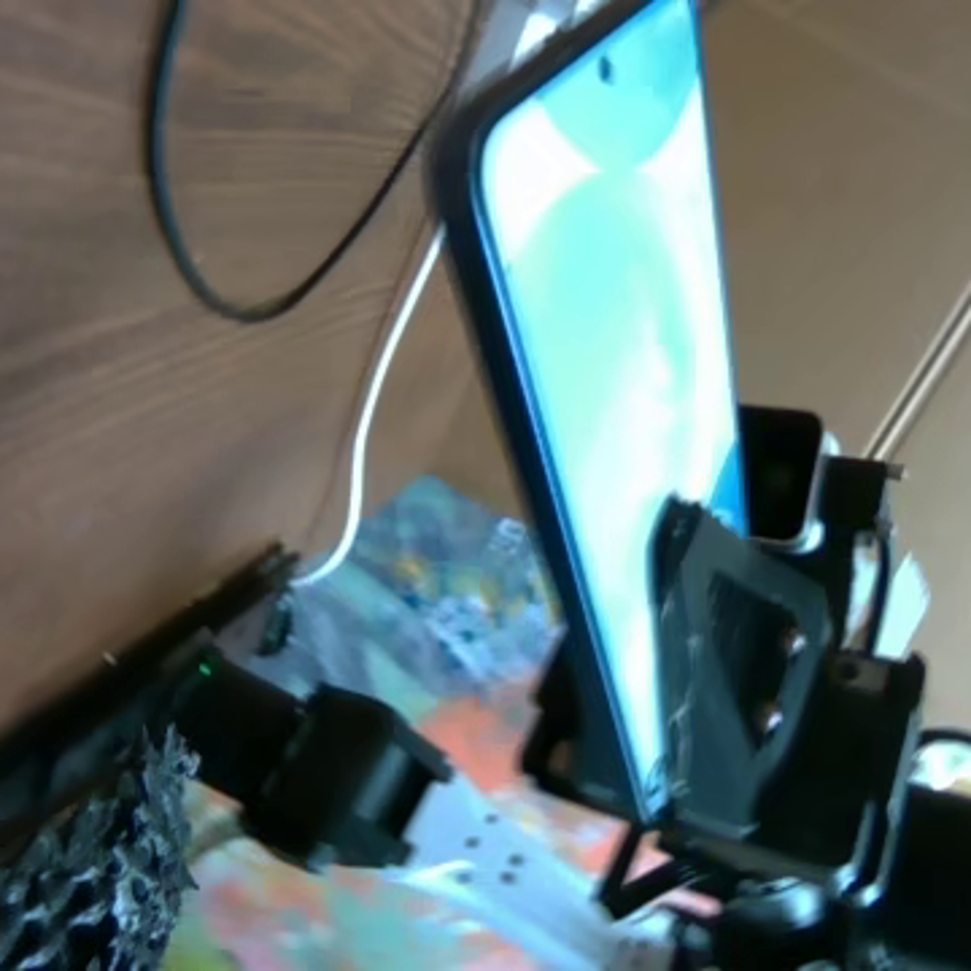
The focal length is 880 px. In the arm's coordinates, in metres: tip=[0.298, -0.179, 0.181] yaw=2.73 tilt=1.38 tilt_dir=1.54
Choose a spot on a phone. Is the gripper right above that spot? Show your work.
Phone: pixel (570, 173)
Where the gripper would land: left of the image
Gap right in the image ≈ 0.064 m
Gap up in the image ≈ -0.027 m
Image right, in the arm's axes = (cos(yaw), sin(yaw)) = (cos(2.73), sin(2.73)) = (-0.916, 0.400)
Image up, in the arm's axes = (-sin(yaw), cos(yaw)) = (-0.400, -0.916)
Move = gap right × image right + gap up × image up = 0.064 × (-0.916, 0.400) + (-0.027) × (-0.400, -0.916) = (-0.048, 0.050) m
Target = tip + move = (0.298, -0.179) + (-0.048, 0.050) = (0.250, -0.129) m
Length of the move = √((-0.048)² + 0.050²) = 0.069 m
Lined up (within 0.02 m)? 0.069 ≥ 0.02, so no
